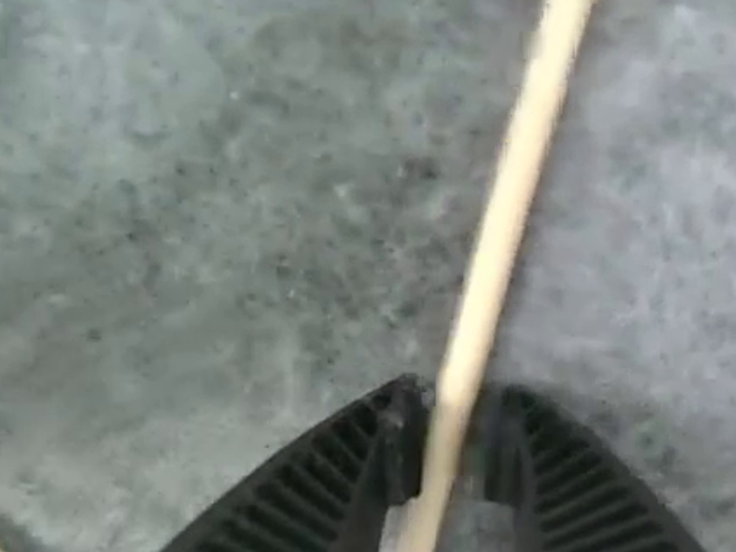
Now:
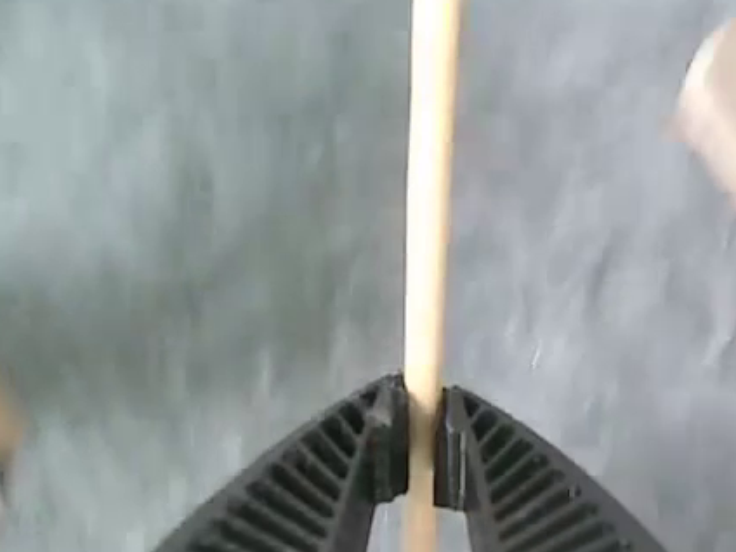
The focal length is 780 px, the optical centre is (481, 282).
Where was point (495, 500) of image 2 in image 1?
on the gripper
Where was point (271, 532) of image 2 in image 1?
on the gripper
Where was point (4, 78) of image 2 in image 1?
out of view
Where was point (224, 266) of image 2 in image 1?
[198, 160]
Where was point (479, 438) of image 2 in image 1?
on the gripper
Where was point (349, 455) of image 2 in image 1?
on the gripper
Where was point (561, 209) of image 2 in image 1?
out of view
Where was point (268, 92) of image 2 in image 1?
out of view
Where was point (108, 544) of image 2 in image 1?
out of view
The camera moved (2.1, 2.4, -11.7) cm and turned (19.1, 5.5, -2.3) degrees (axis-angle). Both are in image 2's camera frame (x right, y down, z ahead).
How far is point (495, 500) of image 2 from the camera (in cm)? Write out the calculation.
In image 1: it moves with the camera, so can't triangulate
Estimated depth ≈ 10.5 cm
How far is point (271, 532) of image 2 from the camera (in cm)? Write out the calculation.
In image 1: it moves with the camera, so can't triangulate
Estimated depth ≈ 9.5 cm
